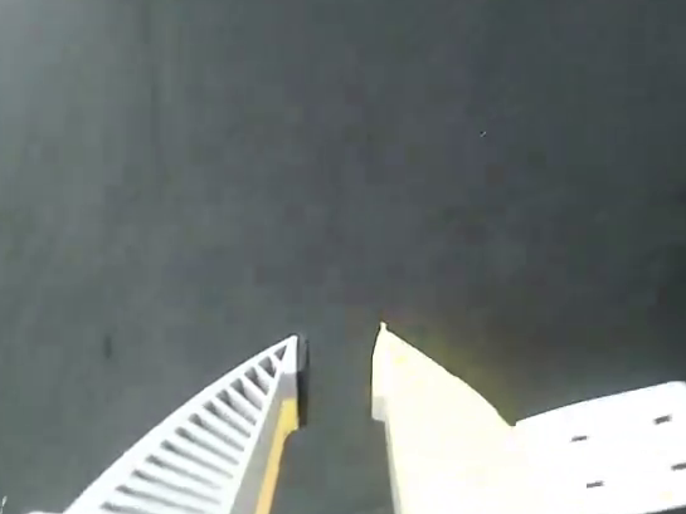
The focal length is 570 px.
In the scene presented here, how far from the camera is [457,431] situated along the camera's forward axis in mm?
97

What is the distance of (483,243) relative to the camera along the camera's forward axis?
0.695 feet

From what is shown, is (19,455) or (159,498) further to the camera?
(19,455)

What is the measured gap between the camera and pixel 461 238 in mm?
215

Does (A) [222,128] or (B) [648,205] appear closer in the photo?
(B) [648,205]

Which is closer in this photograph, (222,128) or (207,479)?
(207,479)

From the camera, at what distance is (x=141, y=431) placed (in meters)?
0.212

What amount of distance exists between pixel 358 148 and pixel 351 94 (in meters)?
0.029

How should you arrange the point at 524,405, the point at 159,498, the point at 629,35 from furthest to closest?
the point at 629,35 → the point at 524,405 → the point at 159,498

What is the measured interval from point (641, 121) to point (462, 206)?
0.244 feet

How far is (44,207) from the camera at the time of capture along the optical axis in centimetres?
26.7

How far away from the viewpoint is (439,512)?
0.079m

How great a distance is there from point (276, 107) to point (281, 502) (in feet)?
0.545

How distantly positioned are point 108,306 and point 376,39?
6.58 inches

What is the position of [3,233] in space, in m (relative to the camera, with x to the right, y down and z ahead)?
(-0.158, -0.011, 0.266)

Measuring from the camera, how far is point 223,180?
250 mm

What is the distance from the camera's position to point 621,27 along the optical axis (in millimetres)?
235

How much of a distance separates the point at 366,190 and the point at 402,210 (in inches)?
0.70

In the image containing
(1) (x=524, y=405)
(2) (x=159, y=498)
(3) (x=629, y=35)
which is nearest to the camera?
(2) (x=159, y=498)

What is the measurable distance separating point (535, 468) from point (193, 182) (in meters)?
0.202

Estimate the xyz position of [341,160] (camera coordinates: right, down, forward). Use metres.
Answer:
(-0.001, -0.041, 0.241)

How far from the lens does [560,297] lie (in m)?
0.198

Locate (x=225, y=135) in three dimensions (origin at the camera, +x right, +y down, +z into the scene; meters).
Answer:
(-0.053, -0.056, 0.260)
